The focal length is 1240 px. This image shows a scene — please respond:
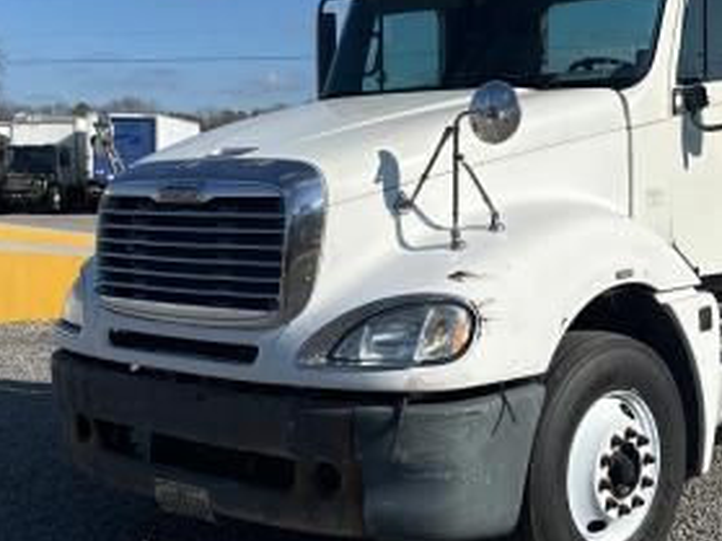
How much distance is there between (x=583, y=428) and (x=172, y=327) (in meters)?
1.55

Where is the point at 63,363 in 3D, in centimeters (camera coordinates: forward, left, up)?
(504, 118, -37)

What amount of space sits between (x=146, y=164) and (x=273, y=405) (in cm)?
136

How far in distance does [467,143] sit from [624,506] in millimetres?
1482

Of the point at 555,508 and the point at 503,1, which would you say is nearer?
the point at 555,508

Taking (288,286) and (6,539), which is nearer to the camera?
(288,286)

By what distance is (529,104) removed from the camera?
4.96m

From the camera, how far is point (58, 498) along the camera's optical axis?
611 centimetres

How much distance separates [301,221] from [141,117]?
3829 centimetres

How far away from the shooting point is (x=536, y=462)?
13.8ft

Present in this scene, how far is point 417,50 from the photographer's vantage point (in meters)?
5.90

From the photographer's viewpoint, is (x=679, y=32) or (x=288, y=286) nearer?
(x=288, y=286)

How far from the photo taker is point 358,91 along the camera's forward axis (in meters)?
6.12

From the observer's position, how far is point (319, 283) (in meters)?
4.26

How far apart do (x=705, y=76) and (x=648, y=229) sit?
81cm

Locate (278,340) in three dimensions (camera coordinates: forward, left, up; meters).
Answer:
(4.22, 0.28, -0.24)

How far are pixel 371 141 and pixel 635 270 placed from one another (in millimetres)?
1115

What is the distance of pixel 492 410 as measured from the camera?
13.3 feet

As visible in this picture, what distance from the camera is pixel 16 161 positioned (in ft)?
131

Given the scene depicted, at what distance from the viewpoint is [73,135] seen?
4079 centimetres

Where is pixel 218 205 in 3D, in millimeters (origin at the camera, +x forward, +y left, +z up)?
(4507, 510, 234)
